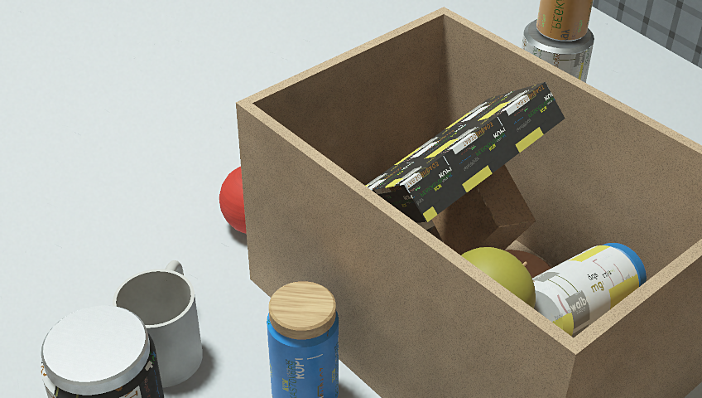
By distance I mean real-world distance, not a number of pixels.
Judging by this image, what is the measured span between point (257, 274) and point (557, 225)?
1.004 ft

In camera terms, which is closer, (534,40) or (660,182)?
(660,182)

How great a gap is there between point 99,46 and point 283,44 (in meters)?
0.25

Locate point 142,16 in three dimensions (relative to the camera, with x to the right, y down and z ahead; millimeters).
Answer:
(-299, -262, 1406)

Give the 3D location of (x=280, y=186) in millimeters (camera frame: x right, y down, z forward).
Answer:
(-63, -11, 866)

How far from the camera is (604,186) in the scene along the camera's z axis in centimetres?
91.3

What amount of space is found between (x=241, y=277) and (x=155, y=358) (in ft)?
0.79

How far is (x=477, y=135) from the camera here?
2.712ft

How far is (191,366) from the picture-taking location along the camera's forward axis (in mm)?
902

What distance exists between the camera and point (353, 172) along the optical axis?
1.01m

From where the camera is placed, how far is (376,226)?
0.77 metres

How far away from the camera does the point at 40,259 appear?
1.02m

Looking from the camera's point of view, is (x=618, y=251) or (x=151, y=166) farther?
(x=151, y=166)

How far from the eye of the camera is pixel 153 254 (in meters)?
1.03

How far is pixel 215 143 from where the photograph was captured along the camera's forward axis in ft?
3.87

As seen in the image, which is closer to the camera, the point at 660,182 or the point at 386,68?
the point at 660,182

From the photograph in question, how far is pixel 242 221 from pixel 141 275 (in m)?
0.15

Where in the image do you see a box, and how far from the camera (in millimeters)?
(468, 152), 822 millimeters
